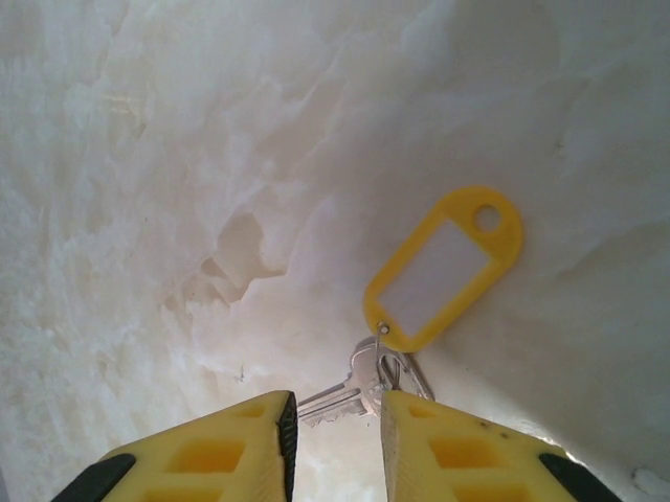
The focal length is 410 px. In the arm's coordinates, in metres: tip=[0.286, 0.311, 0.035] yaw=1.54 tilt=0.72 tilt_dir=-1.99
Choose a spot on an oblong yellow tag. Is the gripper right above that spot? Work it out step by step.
Oblong yellow tag: pixel (445, 267)
Where the gripper would land: (397, 368)
Gap right in the picture ≈ 0.012 m
Gap up in the picture ≈ 0.030 m
Picture right, in the arm's axes = (cos(yaw), sin(yaw)) = (cos(1.54), sin(1.54)) = (0.031, 1.000)
Picture up, in the arm's axes = (-sin(yaw), cos(yaw)) = (-1.000, 0.031)
Move = gap right × picture right + gap up × picture up = 0.012 × (0.031, 1.000) + 0.030 × (-1.000, 0.031) = (-0.030, 0.013) m
New position = tip + move = (0.286, 0.311) + (-0.030, 0.013) = (0.256, 0.324) m
Length of the move = √((-0.030)² + 0.013²) = 0.033 m
Lined up (within 0.02 m)? 0.033 ≥ 0.02, so no
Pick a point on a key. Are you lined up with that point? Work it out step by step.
Key: pixel (355, 390)
Where the gripper would land: (397, 368)
Gap right in the picture ≈ -0.015 m
Gap up in the picture ≈ -0.011 m
Picture right, in the arm's axes = (cos(yaw), sin(yaw)) = (cos(1.54), sin(1.54)) = (0.031, 1.000)
Picture up, in the arm's axes = (-sin(yaw), cos(yaw)) = (-1.000, 0.031)
Move = gap right × picture right + gap up × picture up = -0.015 × (0.031, 1.000) + (-0.011) × (-1.000, 0.031) = (0.011, -0.015) m
New position = tip + move = (0.286, 0.311) + (0.011, -0.015) = (0.297, 0.296) m
Length of the move = √(0.011² + (-0.015)²) = 0.019 m
Lined up (within 0.02 m)? 0.019 < 0.02, so yes
